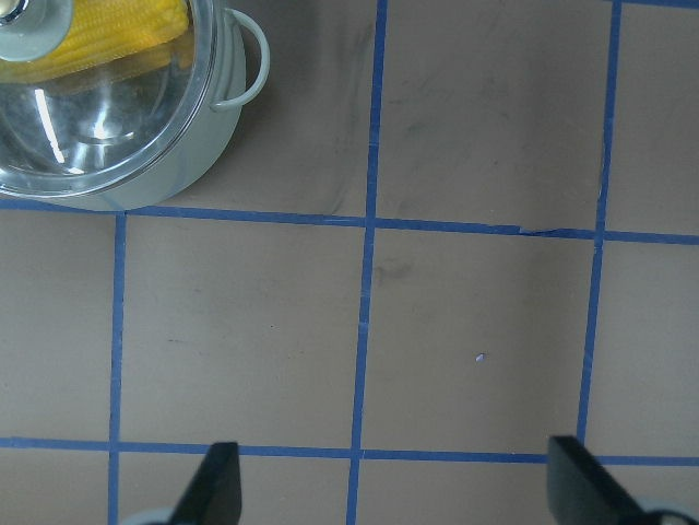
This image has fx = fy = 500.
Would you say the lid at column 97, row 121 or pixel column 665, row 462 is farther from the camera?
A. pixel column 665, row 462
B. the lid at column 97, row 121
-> A.
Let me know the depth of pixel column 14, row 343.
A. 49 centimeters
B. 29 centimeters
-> A.
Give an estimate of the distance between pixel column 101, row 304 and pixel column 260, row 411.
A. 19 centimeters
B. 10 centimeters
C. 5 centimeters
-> A.
